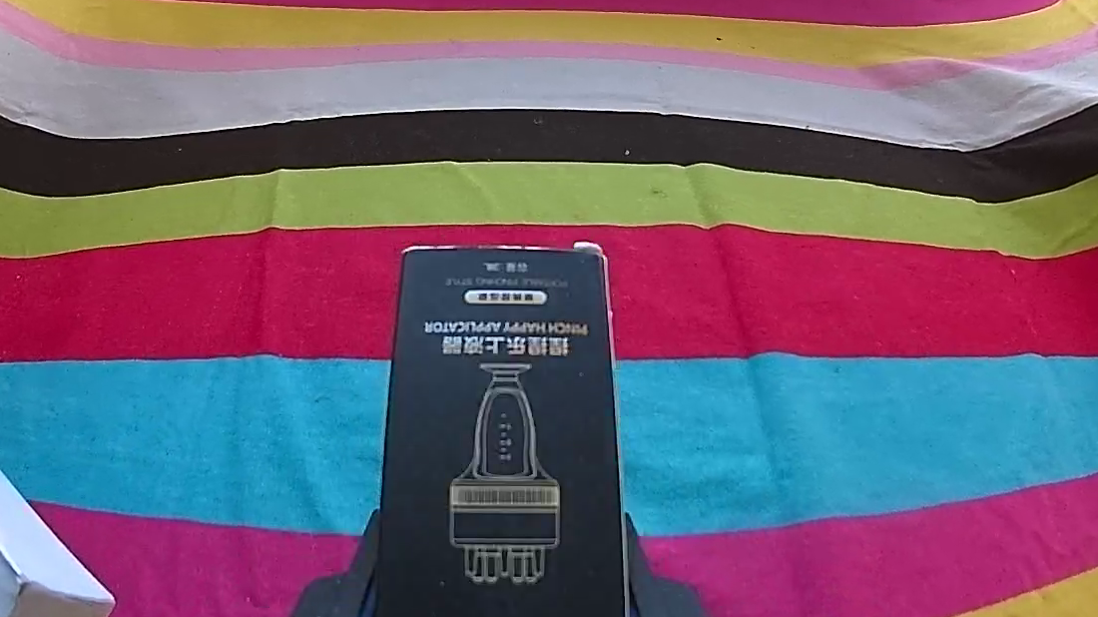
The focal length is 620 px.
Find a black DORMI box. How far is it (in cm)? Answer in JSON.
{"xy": [501, 540], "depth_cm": 8.8}
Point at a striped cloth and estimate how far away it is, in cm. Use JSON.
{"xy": [933, 230], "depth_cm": 25.5}
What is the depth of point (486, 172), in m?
0.270
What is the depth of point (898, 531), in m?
0.174
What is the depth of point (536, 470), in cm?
9.3
